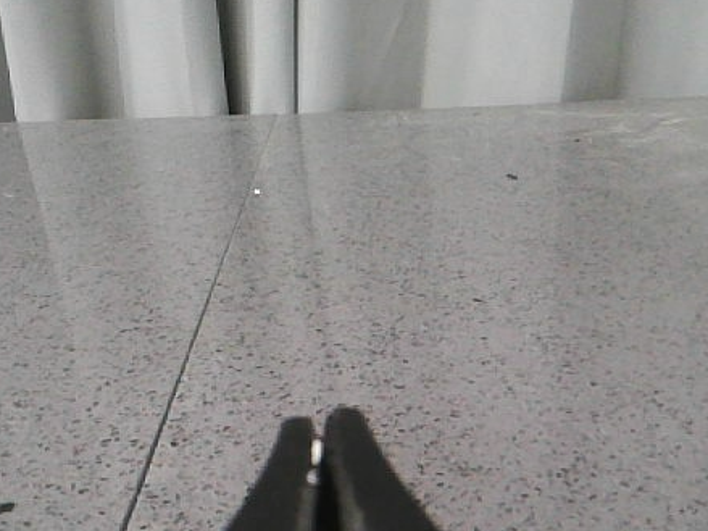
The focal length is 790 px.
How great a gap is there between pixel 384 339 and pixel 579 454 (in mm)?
96

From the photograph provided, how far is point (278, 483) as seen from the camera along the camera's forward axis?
9.1cm

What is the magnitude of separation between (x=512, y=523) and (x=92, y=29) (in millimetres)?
601

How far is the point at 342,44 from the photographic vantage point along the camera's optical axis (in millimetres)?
674

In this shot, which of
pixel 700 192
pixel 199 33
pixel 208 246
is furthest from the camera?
pixel 199 33

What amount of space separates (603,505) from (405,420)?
6.9 centimetres

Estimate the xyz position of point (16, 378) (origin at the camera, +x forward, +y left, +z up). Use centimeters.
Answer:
(30.7, 13.2, -4.4)

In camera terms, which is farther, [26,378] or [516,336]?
[516,336]

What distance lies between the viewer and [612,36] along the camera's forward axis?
68.4 cm

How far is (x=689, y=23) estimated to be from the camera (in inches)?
26.54

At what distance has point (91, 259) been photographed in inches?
16.21

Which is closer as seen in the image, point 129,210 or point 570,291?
point 570,291

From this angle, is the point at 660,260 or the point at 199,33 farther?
the point at 199,33

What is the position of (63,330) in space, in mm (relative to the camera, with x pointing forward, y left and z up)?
(342, 126, -28)

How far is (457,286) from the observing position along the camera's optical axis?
0.372m

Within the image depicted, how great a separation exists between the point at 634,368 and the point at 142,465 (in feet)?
0.598

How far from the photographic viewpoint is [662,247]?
406 mm

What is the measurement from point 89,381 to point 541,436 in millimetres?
168

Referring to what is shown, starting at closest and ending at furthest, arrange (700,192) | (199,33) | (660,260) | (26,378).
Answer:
(26,378)
(660,260)
(700,192)
(199,33)

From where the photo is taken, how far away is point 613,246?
1.345 ft

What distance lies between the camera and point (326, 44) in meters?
0.670

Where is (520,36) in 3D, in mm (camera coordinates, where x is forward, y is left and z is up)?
(680, -140, 194)

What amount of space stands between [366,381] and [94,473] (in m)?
0.102
